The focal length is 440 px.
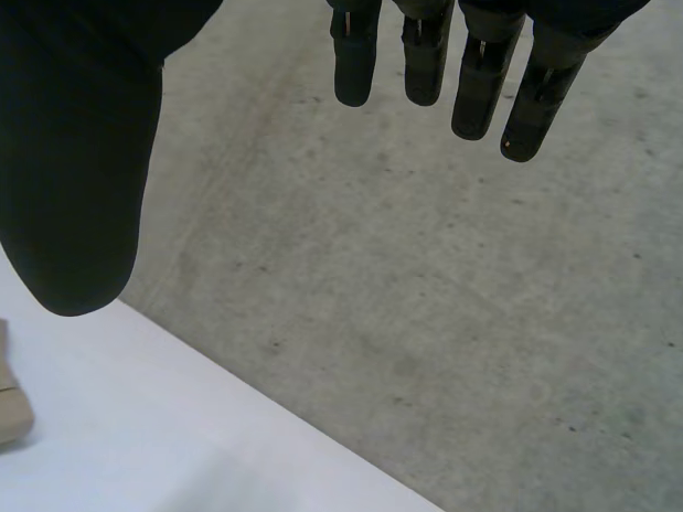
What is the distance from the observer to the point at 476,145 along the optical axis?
1.999 ft

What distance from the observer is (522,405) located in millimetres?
621

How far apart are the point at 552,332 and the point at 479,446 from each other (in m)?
0.197

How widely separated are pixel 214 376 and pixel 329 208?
29.5cm

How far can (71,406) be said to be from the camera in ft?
1.369

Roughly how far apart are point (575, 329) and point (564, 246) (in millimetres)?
116

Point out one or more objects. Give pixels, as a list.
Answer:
- shorts (1, 396)

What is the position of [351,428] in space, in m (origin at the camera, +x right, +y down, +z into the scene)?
(0.015, 0.262, 0.658)

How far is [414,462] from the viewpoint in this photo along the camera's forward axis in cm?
64.9

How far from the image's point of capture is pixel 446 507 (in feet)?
2.129

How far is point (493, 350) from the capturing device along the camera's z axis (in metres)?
0.621

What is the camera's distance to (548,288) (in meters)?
0.605

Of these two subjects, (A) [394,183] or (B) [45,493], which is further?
(A) [394,183]

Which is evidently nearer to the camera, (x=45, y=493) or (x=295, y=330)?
(x=45, y=493)

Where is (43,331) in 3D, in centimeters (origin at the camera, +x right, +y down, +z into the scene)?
(-34.8, 8.8, 50.0)

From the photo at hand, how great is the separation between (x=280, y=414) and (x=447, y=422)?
0.803ft

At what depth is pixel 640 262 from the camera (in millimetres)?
586
